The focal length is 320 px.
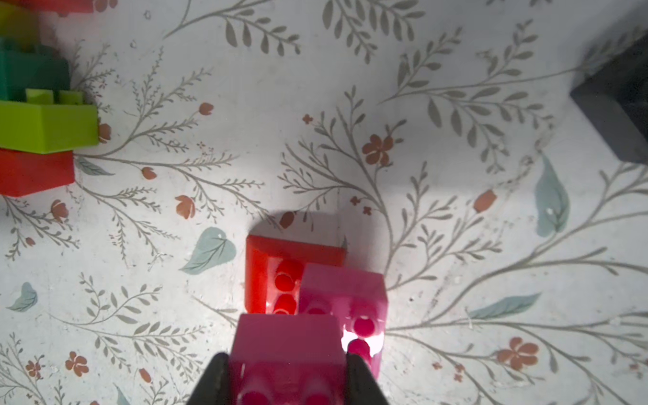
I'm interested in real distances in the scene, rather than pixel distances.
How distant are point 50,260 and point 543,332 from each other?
0.257 meters

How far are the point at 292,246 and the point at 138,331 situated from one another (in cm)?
10.9

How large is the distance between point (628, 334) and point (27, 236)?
302 mm

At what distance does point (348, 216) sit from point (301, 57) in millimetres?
68

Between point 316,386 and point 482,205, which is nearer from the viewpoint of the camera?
point 316,386

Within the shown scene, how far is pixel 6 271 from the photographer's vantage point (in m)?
0.179

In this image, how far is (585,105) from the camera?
0.415 ft

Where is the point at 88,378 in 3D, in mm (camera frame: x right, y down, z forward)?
(-148, 103, 191)

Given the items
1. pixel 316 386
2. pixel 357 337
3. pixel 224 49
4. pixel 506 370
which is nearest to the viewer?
pixel 316 386

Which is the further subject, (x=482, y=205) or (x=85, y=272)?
(x=85, y=272)

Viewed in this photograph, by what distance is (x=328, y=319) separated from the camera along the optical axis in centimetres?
10.0

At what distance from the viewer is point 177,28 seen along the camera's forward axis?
13.7cm

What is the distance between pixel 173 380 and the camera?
0.183 metres

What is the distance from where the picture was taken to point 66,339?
186 millimetres

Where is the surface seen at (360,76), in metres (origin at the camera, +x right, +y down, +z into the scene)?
(0.014, -0.049, 0.135)

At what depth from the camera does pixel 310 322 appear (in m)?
0.097

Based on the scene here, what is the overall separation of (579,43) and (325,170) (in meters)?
0.103

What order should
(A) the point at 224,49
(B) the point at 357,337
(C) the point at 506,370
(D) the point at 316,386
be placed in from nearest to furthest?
(D) the point at 316,386 → (B) the point at 357,337 → (A) the point at 224,49 → (C) the point at 506,370

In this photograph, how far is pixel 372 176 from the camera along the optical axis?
0.474 feet

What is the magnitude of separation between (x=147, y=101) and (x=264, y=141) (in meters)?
0.061

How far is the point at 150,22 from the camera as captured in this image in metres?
0.137

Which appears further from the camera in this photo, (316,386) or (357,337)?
(357,337)

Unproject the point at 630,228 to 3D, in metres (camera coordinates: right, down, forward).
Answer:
(0.119, 0.009, 0.140)
